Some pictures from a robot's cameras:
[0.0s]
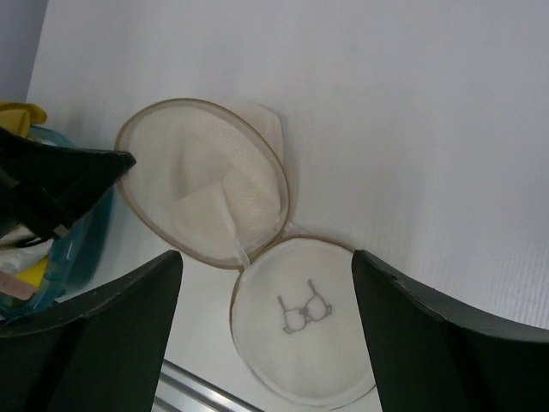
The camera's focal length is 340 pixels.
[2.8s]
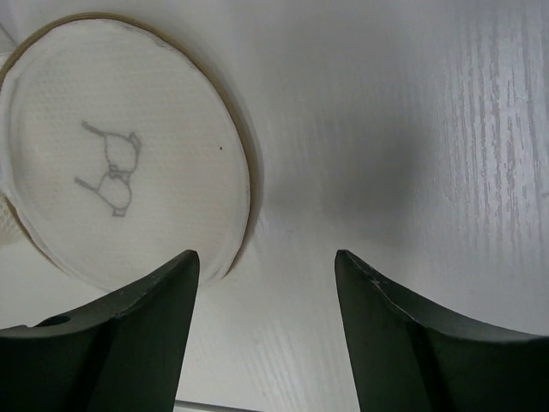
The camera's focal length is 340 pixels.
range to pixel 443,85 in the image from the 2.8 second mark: 126mm.
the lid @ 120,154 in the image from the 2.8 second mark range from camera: 189mm.
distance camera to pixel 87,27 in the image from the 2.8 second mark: 166mm.
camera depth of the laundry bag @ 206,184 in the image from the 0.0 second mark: 343mm.
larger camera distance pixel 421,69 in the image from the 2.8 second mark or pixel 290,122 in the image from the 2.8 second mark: Pixel 290,122 in the image from the 2.8 second mark.
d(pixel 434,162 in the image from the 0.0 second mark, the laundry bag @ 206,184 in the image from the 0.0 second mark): 215mm.
